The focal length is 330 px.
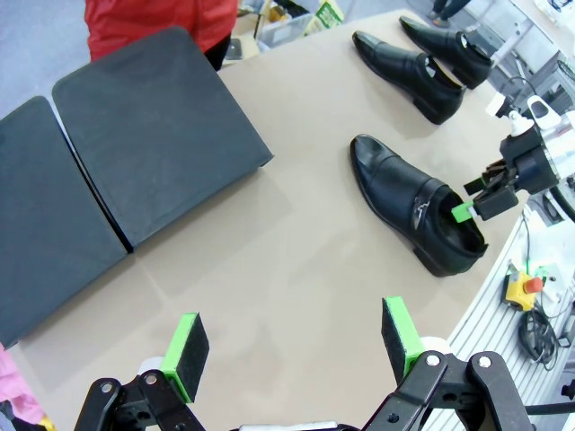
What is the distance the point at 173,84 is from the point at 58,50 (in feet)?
6.264

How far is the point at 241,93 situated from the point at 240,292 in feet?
1.079

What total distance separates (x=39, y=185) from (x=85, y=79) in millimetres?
148

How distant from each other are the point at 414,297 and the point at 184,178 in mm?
374

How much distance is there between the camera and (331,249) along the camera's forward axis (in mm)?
466

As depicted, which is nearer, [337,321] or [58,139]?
[58,139]

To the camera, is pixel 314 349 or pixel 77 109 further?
pixel 314 349

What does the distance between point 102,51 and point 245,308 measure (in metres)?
0.549

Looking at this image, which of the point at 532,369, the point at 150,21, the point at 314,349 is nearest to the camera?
the point at 314,349

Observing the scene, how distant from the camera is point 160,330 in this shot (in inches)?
14.72

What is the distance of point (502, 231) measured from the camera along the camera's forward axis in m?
0.569

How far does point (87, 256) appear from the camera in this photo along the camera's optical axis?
321mm

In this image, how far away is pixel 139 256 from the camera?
1.310ft

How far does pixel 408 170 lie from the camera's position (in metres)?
0.477

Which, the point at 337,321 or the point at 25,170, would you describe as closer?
the point at 25,170

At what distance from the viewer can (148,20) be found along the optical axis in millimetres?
471

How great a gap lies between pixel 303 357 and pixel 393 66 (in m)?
0.553

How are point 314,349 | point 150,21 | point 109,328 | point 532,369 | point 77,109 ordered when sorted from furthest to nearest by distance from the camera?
point 532,369 > point 150,21 > point 314,349 > point 109,328 > point 77,109

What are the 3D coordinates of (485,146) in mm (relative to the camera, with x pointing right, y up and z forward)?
(448, 170, 641)

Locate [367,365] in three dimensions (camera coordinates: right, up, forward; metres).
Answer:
(0.108, -0.203, 0.419)

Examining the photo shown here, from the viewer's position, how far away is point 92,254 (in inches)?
12.73

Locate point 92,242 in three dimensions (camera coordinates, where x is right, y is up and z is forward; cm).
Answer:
(-22.5, -2.5, 32.4)

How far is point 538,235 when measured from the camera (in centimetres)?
71.0
